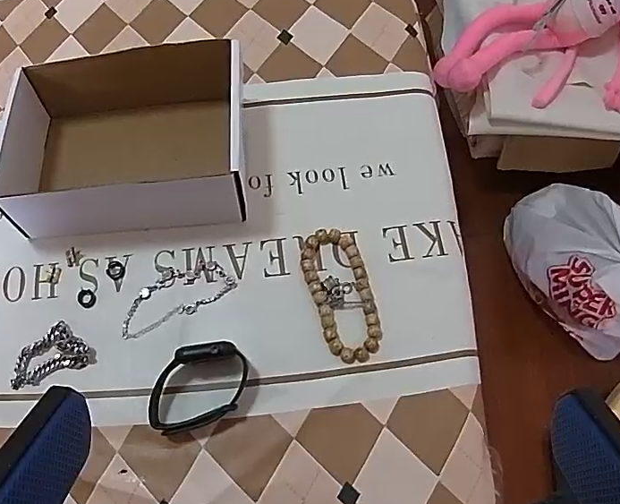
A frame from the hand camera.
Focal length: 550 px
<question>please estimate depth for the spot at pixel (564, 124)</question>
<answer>roughly 748 millimeters</answer>
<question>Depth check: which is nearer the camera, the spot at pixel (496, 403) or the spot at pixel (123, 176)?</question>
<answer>the spot at pixel (123, 176)</answer>
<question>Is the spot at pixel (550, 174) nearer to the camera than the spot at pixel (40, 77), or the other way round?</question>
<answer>the spot at pixel (40, 77)</answer>
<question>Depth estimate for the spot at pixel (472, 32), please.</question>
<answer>roughly 786 millimeters</answer>
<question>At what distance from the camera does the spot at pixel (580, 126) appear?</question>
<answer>roughly 749 millimeters</answer>
